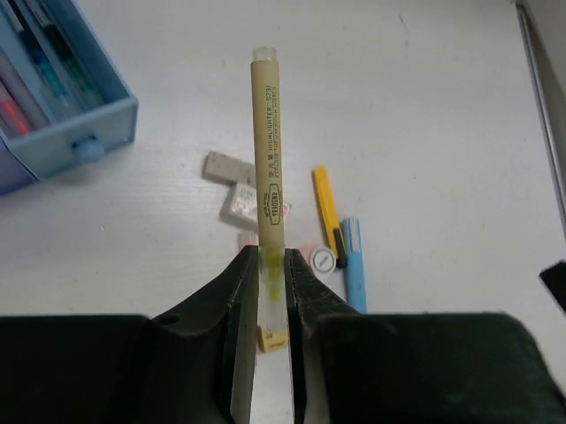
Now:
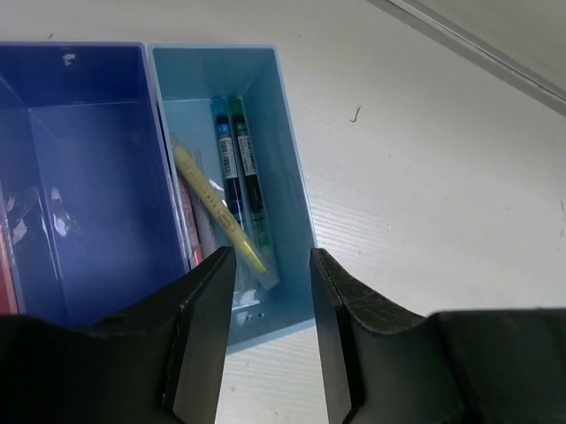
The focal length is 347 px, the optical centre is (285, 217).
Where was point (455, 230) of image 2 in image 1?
[295, 54]
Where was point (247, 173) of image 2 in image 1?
[43, 24]
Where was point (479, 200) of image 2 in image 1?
[313, 24]
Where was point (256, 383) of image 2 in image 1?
[126, 218]
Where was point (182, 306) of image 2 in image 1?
on the gripper
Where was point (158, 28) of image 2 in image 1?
out of view
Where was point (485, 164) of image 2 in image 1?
out of view
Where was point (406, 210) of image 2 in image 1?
[237, 43]
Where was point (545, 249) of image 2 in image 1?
[393, 59]
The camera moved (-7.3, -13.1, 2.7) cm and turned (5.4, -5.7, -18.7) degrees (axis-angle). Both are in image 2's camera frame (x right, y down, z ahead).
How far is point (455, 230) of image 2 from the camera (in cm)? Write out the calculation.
Same point in image 1: (295, 54)
Lens distortion: small
With the camera's turn undone = (295, 54) rotated by (-5.4, 5.7, 18.7) degrees = (374, 107)
Shift in y = 107 - 230 = -123 px
Pixels from centre = 107 - 217 = -110 px
Depth = (focal length × move down - pixels from centre × move ahead) / shift = (347 × (-13.1) - (-110) × 2.7) / (-123) = (-4545.7 - (-297)) / (-123) = -4248.7 / (-123) = 34.5 cm
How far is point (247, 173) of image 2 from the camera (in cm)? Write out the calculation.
Same point in image 1: (43, 24)
Lens distortion: small
With the camera's turn undone = (43, 24) rotated by (-5.4, 5.7, 18.7) degrees = (162, 19)
Shift in y = 19 - 173 = -154 px
Pixels from centre = 19 - 217 = -198 px
Depth = (focal length × move down - pixels from centre × move ahead) / shift = (347 × (-13.1) - (-198) × 2.7) / (-154) = (-4545.7 - (-534.6)) / (-154) = -4011.1 / (-154) = 26.0 cm
